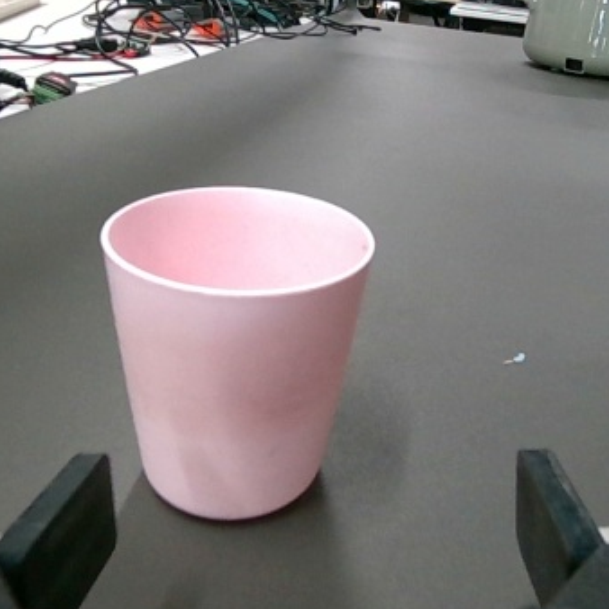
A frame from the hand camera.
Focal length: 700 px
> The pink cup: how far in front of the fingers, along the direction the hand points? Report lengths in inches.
0.6 inches from the fingertips.
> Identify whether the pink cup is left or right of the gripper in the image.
Left, no doubt.
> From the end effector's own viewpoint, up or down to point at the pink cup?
Up, as the camera sees it.
